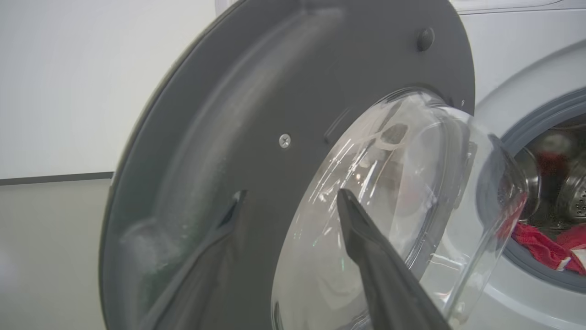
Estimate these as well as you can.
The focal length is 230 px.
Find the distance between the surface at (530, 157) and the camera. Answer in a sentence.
Judging by eye, the surface at (530, 157) is 14.0 inches from the camera.
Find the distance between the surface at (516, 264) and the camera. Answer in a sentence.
Judging by eye, the surface at (516, 264) is 15.0 inches from the camera.
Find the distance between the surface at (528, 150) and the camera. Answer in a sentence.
Judging by eye, the surface at (528, 150) is 13.8 inches from the camera.
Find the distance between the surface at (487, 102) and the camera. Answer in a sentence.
Judging by eye, the surface at (487, 102) is 13.3 inches from the camera.
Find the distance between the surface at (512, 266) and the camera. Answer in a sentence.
Judging by eye, the surface at (512, 266) is 15.1 inches from the camera.
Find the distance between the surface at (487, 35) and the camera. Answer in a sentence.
Judging by eye, the surface at (487, 35) is 12.0 inches from the camera.
